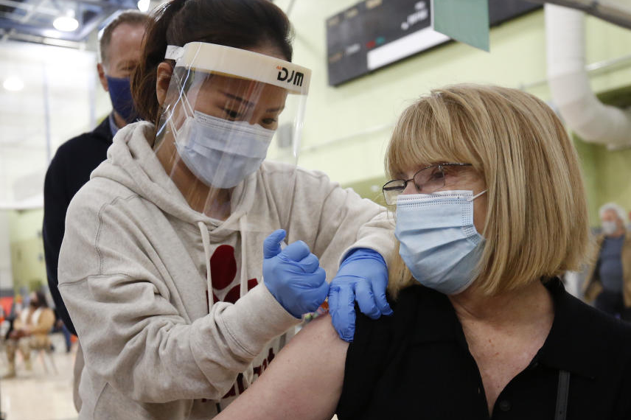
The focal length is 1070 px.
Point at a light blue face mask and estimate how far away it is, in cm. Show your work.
Pixel: (440, 239)
Edge pixels: (426, 194), (456, 293)
Apparent size = sqrt((456 - 426)^2 + (293 - 194)^2) = 103 px
Real size: about 14.4 cm
Distance = focal length * real size / apparent size = 1070 * 14.4 / 103 = 149.6 cm
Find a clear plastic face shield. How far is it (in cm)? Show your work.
Pixel: (227, 121)
Edge pixels: (186, 199), (264, 54)
Apparent size = sqrt((264 - 186)^2 + (199 - 54)^2) = 165 px
Real size: about 23.2 cm
Distance = focal length * real size / apparent size = 1070 * 23.2 / 165 = 150.4 cm
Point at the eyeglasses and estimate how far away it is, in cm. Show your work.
Pixel: (423, 180)
Edge pixels: (383, 194), (471, 164)
Apparent size = sqrt((471 - 383)^2 + (194 - 164)^2) = 93 px
Real size: about 13.1 cm
Distance = focal length * real size / apparent size = 1070 * 13.1 / 93 = 150.7 cm
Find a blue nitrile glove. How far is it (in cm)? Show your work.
Pixel: (359, 289)
Edge pixels: (341, 337), (373, 250)
Apparent size = sqrt((373 - 341)^2 + (337 - 250)^2) = 93 px
Real size: about 12.8 cm
Distance = focal length * real size / apparent size = 1070 * 12.8 / 93 = 147.3 cm
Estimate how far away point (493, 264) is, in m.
1.483
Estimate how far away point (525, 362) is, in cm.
149.2
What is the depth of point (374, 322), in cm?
148.1
